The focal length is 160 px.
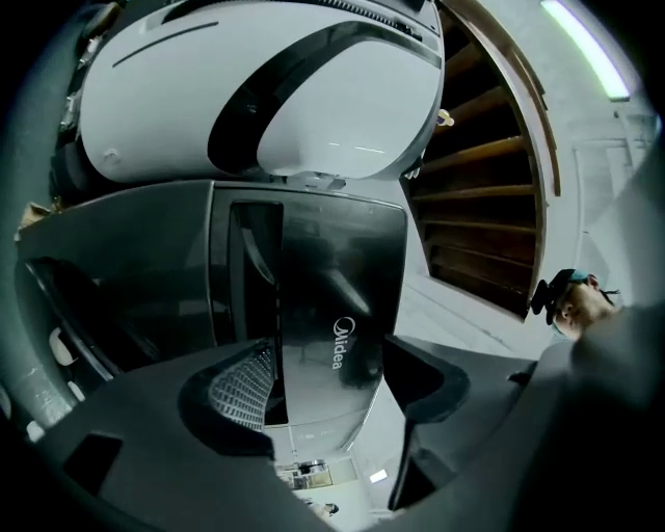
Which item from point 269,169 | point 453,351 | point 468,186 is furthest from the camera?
point 468,186

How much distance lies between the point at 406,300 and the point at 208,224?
286.7cm

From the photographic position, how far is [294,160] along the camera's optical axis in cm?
30.1

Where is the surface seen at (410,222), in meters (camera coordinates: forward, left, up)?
(1.677, -0.908, 0.463)

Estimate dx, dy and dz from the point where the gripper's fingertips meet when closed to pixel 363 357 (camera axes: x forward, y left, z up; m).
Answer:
(0.004, -0.017, -0.023)

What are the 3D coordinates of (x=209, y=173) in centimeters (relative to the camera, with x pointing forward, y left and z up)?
(30.9, 31.5, 23.1)

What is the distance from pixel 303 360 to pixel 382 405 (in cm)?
397.8

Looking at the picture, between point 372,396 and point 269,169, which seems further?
point 269,169

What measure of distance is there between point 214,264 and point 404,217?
12.6cm

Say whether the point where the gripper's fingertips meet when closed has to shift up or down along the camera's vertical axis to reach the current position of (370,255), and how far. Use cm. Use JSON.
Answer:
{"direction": "up", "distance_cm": 5.8}

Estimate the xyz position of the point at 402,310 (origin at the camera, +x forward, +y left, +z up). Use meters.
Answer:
(2.586, -1.245, -0.841)

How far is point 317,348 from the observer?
106mm

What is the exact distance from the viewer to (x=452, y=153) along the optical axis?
32.76 inches

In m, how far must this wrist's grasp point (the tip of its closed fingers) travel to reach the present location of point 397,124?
0.358

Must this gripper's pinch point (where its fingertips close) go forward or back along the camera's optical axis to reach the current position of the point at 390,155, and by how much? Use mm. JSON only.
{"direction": "forward", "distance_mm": 179}

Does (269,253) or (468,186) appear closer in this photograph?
(269,253)

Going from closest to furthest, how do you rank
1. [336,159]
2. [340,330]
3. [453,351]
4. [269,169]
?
1. [453,351]
2. [340,330]
3. [336,159]
4. [269,169]

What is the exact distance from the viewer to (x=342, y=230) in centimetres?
10.7

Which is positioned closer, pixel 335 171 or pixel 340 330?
pixel 340 330

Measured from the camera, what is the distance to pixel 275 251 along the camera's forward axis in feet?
0.313

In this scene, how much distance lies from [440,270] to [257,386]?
2.264m

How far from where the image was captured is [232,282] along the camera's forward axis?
8.0 centimetres

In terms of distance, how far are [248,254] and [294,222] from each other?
3.8 centimetres

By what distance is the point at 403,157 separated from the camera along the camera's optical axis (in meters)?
0.291

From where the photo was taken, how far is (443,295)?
1.577 meters

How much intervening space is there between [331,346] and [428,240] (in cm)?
197.1

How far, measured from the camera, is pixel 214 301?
0.076m
